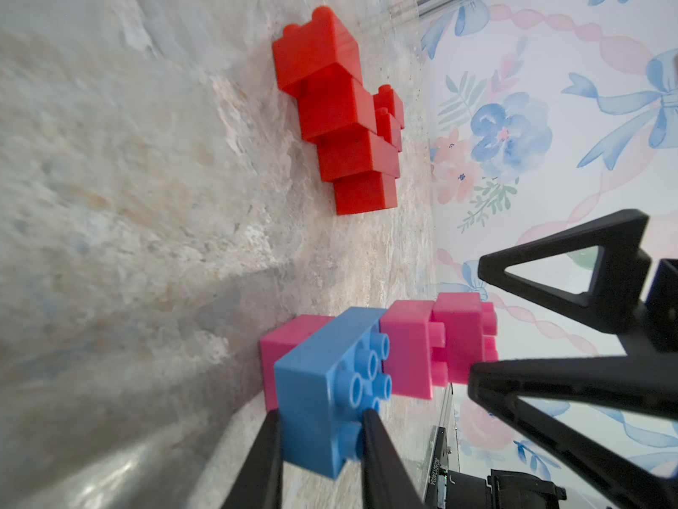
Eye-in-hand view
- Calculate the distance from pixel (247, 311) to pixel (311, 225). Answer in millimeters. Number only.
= 62
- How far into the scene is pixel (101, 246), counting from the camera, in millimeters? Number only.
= 65
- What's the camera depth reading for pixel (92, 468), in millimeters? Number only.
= 60
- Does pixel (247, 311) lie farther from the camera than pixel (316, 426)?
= Yes.
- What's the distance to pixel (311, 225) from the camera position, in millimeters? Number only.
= 153
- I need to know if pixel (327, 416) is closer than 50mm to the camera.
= No.
